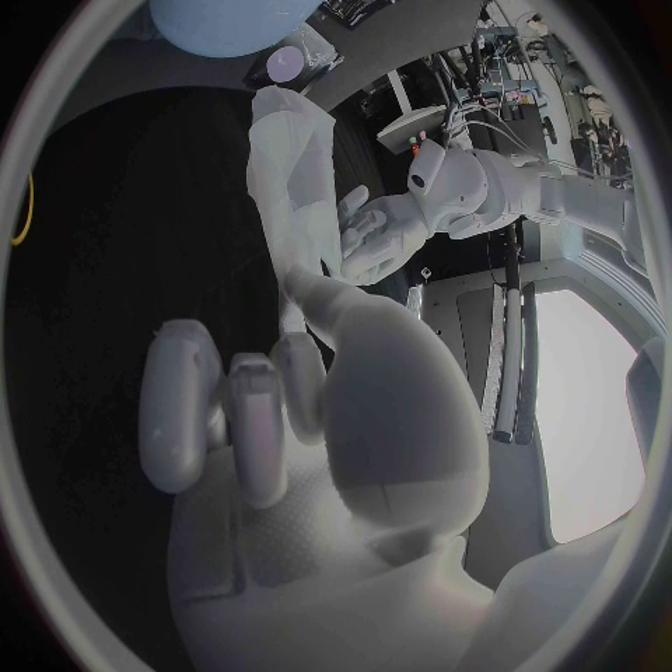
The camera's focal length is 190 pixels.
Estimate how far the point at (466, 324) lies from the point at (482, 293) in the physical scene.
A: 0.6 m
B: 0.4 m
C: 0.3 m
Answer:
A
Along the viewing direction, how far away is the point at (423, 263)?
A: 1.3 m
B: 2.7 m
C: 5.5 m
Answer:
B
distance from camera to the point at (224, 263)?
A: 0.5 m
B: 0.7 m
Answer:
A
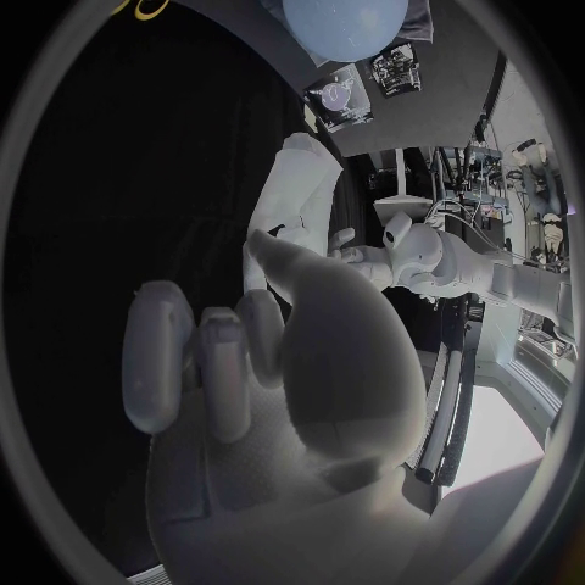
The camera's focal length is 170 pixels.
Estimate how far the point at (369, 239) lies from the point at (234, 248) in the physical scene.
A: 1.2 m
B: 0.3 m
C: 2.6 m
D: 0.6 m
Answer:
C
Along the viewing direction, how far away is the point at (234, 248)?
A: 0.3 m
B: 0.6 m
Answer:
B
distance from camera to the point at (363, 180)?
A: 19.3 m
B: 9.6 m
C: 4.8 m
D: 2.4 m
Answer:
D
